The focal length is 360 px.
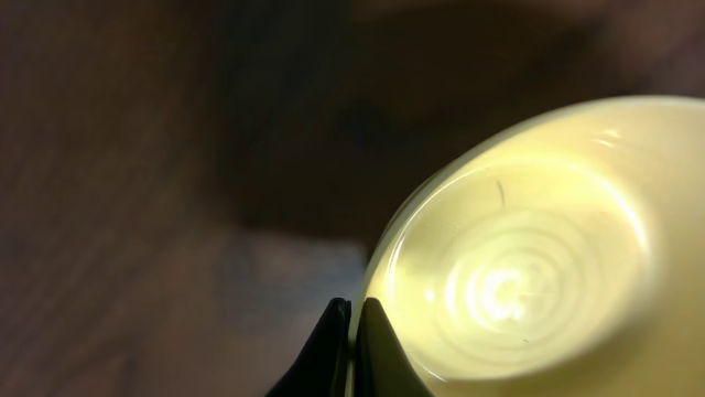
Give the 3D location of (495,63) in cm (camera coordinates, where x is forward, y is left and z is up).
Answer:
(10.8, -4.4, 4.1)

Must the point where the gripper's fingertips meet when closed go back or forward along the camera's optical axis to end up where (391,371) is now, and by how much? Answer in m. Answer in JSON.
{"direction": "back", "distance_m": 0.036}

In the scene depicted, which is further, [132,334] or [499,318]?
[132,334]

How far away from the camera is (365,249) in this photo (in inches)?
4.95

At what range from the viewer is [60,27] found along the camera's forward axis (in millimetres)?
117

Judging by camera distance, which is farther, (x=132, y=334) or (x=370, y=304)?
(x=132, y=334)

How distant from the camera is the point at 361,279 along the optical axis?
0.421 ft

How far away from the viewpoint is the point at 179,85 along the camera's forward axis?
4.65 inches

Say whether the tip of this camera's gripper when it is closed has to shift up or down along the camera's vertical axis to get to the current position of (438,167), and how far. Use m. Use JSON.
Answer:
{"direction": "up", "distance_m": 0.045}

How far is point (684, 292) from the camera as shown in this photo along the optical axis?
0.109 m

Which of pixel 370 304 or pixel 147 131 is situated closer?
pixel 370 304

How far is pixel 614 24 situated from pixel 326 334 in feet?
0.384

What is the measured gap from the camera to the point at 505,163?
0.344 ft

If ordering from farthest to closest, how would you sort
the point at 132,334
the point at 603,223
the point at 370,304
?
the point at 132,334 > the point at 603,223 > the point at 370,304

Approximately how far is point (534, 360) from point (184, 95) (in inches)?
5.83

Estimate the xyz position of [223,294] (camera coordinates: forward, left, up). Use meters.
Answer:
(0.135, 0.048, -0.037)

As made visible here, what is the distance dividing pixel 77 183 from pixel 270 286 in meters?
0.080

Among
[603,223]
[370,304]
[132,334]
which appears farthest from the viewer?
[132,334]

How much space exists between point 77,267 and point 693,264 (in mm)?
212

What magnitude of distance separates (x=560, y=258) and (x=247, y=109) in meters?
0.111

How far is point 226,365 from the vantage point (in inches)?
5.57

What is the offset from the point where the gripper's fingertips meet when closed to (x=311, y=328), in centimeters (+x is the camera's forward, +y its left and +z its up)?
(4.0, 1.4, -1.4)

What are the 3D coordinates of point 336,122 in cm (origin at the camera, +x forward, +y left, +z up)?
(11.7, 0.4, 2.4)

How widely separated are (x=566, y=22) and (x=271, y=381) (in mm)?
161

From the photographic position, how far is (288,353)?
138 millimetres

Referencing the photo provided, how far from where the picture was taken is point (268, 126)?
119mm

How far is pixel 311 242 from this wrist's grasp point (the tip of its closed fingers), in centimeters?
3.9
